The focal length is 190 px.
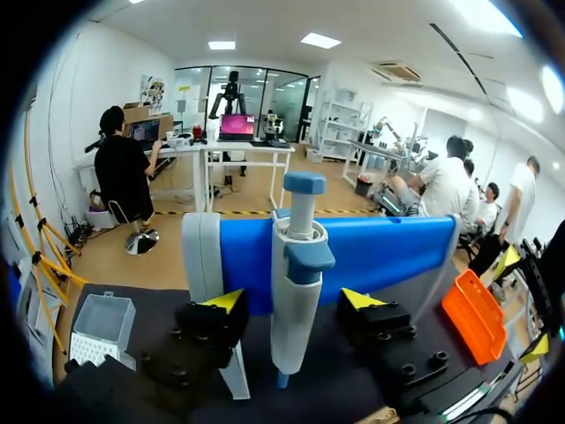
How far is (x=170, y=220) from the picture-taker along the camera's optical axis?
5.355ft

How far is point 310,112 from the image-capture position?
4.903 metres

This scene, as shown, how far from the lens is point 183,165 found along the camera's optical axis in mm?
2908

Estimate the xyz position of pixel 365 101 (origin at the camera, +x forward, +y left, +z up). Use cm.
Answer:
(391.9, -193.3, 313.8)

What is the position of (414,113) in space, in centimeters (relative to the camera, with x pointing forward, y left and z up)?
(429.2, -392.4, 341.8)

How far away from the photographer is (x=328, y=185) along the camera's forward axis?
297.7 centimetres

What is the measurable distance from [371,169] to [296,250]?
203.82 inches

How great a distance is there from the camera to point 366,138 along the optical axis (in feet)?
13.948

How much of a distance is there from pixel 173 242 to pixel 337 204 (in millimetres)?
2011

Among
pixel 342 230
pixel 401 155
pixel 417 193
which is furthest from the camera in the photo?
pixel 401 155

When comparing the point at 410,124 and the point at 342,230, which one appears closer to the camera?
the point at 342,230

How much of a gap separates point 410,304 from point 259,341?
0.369 metres

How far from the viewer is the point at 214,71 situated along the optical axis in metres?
3.581

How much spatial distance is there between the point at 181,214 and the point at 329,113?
3.642 metres

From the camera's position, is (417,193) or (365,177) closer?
(417,193)

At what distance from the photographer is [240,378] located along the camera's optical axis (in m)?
0.125

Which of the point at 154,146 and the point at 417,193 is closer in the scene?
the point at 154,146

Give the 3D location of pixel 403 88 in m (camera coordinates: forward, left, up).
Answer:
(3.177, -2.781, 3.288)

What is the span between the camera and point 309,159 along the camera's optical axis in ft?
13.401

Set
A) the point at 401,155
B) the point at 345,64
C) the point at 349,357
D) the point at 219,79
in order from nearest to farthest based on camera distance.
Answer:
the point at 349,357 < the point at 401,155 < the point at 345,64 < the point at 219,79

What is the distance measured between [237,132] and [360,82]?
13.262 feet

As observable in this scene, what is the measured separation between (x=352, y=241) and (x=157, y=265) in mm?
1552

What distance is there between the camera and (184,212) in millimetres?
1777
